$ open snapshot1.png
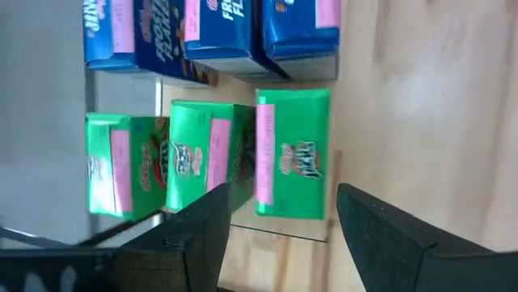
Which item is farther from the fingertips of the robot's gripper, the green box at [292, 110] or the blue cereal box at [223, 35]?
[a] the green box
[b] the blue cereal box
b

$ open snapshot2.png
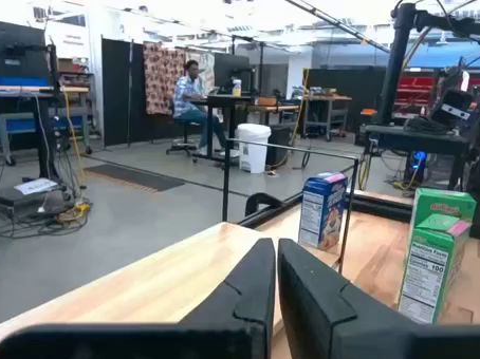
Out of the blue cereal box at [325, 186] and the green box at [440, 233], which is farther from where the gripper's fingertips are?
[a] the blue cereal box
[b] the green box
a

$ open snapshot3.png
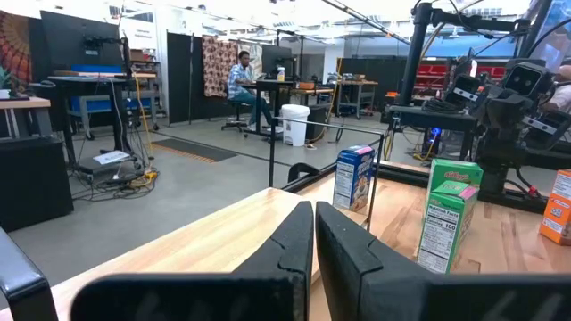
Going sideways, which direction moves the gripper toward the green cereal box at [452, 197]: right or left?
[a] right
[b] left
a

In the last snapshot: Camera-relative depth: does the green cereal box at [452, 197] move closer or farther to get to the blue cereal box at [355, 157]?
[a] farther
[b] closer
a

